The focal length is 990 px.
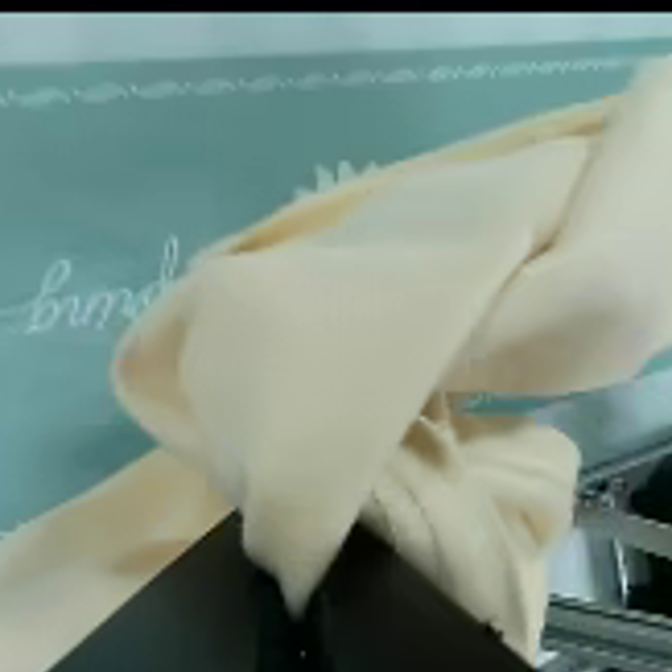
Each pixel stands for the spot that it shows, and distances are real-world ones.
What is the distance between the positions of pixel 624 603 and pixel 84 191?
1.528 feet

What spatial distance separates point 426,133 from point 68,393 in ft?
0.989

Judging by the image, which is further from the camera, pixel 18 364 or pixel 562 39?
pixel 562 39

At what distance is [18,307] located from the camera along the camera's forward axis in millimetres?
508

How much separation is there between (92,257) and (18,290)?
45 mm

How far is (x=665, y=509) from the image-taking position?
0.707 m

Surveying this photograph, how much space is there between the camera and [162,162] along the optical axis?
0.566 m

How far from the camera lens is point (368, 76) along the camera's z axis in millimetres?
652

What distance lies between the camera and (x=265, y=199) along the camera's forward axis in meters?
0.596

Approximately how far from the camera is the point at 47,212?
1.724 feet

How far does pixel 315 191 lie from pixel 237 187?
0.177ft

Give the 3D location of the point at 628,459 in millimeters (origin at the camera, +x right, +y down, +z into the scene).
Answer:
(213, 90, 725)

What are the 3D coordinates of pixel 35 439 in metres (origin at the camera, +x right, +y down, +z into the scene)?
(-0.154, 0.053, 0.503)

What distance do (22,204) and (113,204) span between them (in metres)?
0.050

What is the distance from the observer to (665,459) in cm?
73.5

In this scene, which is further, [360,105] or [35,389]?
[360,105]

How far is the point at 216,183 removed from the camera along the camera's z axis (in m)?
0.581

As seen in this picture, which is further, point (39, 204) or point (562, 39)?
point (562, 39)

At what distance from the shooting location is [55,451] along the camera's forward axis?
508 millimetres

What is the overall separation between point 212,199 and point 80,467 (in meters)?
0.173

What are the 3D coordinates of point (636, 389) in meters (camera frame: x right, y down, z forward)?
(0.223, 0.040, 0.740)
